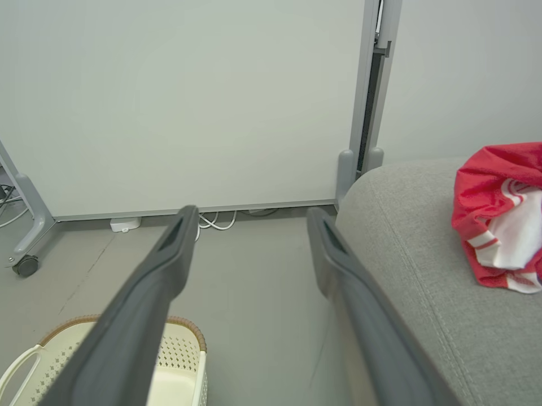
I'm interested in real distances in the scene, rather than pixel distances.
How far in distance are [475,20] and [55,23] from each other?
2.985 ft

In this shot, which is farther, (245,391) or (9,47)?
(9,47)

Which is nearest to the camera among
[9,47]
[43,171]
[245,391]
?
[245,391]

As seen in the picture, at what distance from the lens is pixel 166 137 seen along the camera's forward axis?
0.717 meters

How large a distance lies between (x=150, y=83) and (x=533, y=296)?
746 mm

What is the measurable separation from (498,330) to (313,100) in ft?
1.913

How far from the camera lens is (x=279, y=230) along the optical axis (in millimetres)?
866

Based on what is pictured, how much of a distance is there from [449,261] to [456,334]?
0.078 meters

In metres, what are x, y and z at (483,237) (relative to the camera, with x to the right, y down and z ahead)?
(0.186, 0.030, 0.246)

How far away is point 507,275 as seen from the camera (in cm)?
25.2

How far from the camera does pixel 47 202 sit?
818 millimetres

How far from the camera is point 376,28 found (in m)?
0.605

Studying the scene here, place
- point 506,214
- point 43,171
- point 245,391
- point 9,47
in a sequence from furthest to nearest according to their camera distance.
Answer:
point 43,171, point 9,47, point 245,391, point 506,214

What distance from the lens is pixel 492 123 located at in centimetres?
71.7

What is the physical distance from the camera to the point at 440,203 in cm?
35.7

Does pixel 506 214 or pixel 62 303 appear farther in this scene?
pixel 62 303

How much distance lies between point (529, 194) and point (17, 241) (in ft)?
4.205

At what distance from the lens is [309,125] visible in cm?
71.7

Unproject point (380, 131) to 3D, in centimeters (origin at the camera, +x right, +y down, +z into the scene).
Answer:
(28.5, -18.8, 73.9)

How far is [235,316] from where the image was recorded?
2.074 feet

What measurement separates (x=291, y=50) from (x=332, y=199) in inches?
17.17

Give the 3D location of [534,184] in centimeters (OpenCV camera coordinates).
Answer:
(25.0, -1.7, 26.5)

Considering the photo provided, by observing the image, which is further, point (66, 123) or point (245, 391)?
point (66, 123)
